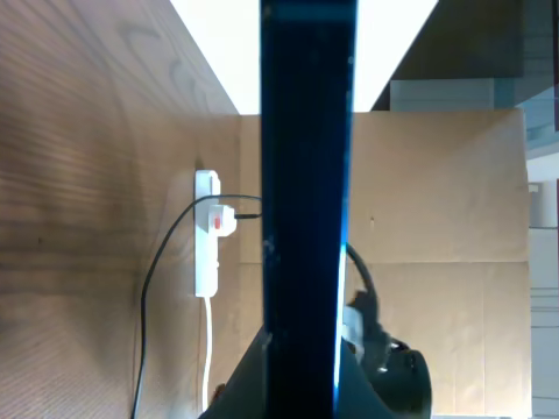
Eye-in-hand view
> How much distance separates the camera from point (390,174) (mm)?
About 985 mm from the camera.
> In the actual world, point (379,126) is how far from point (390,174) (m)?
Estimated: 0.130 m.
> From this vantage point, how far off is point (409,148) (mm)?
978 mm, roughly.
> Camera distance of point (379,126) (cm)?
It's 98.7 cm away.
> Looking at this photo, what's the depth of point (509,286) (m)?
0.951 m.
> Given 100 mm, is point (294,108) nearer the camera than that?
Yes
